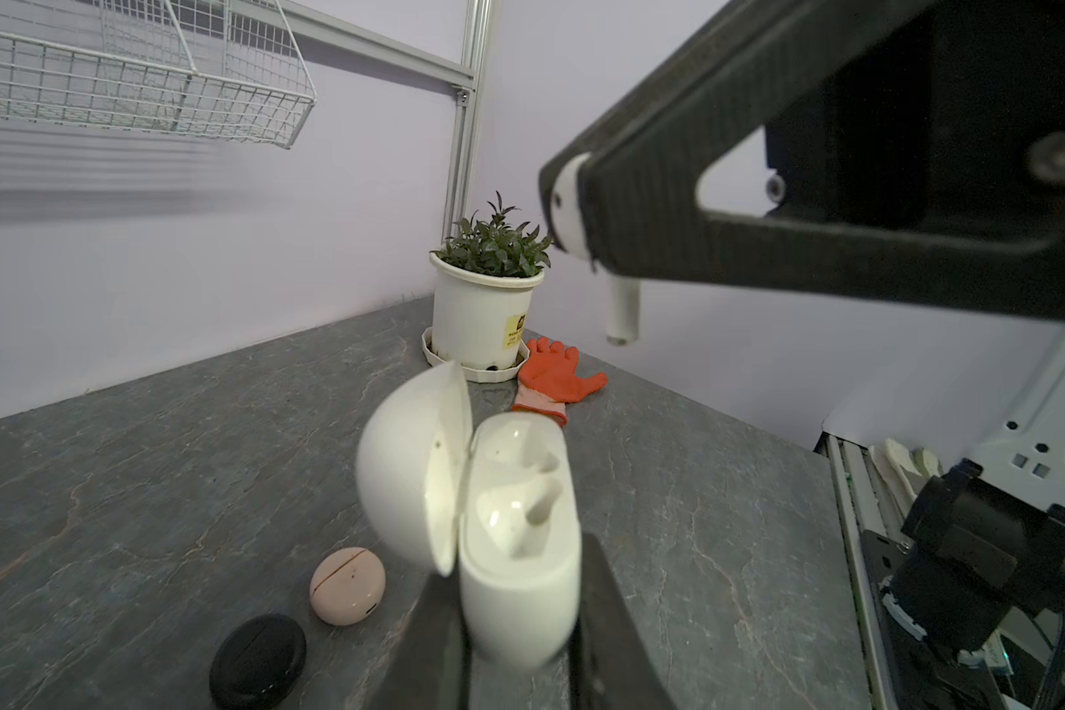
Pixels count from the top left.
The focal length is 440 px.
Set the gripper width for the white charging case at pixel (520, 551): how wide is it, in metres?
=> I'd estimate 0.033 metres.
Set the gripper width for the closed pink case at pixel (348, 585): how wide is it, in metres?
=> I'd estimate 0.050 metres.
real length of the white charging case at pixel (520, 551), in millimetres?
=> Maybe 47 millimetres.
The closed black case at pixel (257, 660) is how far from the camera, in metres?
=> Maybe 0.253 metres.
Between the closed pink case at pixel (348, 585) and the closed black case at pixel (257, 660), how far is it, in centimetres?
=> Estimated: 6.0 centimetres.
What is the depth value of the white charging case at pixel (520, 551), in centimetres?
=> That's 7.2 centimetres.
